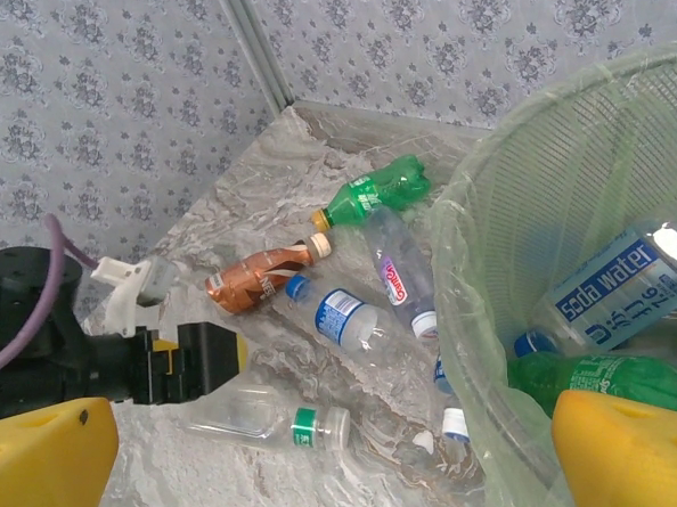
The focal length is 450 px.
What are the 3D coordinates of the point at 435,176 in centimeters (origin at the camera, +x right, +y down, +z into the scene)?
(13.8, -11.0, 63.1)

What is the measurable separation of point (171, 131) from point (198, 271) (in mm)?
264

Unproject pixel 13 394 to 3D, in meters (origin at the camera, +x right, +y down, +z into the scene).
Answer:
(-0.221, 0.096, 0.296)

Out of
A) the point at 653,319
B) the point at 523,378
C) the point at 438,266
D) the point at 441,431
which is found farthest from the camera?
the point at 441,431

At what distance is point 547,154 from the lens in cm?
26.3

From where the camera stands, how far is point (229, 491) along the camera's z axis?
45.1 centimetres

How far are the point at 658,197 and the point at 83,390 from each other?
43.2 centimetres

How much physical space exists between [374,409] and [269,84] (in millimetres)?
663

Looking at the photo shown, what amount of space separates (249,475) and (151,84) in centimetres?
58.9

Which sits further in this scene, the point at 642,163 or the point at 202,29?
the point at 202,29

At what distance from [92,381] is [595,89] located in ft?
1.28

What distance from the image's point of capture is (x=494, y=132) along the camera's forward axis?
23.9 cm

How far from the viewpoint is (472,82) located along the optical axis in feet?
2.08

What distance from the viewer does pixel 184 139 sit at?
2.537 feet

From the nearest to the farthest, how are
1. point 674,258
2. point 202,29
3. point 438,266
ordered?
point 438,266 → point 674,258 → point 202,29

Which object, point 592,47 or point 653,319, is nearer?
point 653,319

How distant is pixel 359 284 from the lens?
21.96 inches

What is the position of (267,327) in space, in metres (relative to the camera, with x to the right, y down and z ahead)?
(-0.090, 0.093, 0.560)

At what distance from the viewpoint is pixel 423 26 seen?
1.991ft

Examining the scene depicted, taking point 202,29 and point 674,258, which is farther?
point 202,29

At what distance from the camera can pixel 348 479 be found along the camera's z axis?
42.5 cm

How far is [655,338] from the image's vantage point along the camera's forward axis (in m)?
0.31

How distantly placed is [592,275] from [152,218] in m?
0.69
